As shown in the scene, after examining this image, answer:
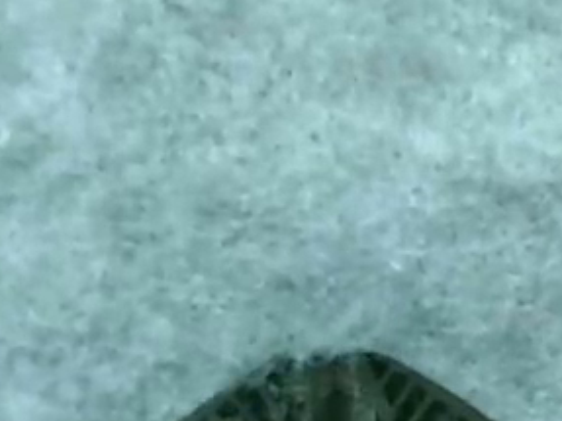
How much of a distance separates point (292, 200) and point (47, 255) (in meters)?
0.04

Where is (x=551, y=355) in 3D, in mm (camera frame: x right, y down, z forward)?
(36, 19, 114)

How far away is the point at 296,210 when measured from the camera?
0.12 m

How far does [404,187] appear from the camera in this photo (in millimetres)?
116

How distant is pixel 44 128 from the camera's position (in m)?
0.13

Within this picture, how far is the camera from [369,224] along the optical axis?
0.12m

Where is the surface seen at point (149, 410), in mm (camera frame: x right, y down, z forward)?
(-18, 27, 126)

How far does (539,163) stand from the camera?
112 mm

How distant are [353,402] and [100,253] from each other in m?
0.04

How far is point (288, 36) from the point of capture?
11.9 cm

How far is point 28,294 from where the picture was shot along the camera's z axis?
0.13m

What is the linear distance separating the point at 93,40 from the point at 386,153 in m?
0.04

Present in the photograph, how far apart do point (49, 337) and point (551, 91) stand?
76 mm

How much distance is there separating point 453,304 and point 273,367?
0.03 m

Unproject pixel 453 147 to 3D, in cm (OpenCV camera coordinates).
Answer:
(2.3, -0.8, 11.5)

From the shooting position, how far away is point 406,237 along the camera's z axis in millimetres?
117

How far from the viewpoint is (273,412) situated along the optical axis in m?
0.11

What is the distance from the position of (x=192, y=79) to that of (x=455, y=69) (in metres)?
0.04
